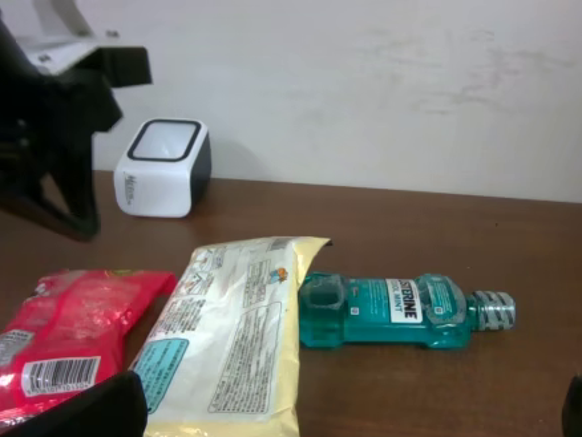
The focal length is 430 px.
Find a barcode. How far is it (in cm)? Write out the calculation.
Pixel: (59, 376)
Edges: (59, 359), (63, 392)
Span in pixels = √((63 − 59)² + (392 − 359)²) = 33 px
Physical span ≈ 2.1 cm
Depth = focal length × physical span ÷ span in pixels = 430 × 2.1 ÷ 33 = 27.4 cm
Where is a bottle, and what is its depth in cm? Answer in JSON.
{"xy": [401, 311], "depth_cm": 33.4}
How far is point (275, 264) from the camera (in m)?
0.34
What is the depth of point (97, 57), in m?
0.25
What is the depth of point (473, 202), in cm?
60.1
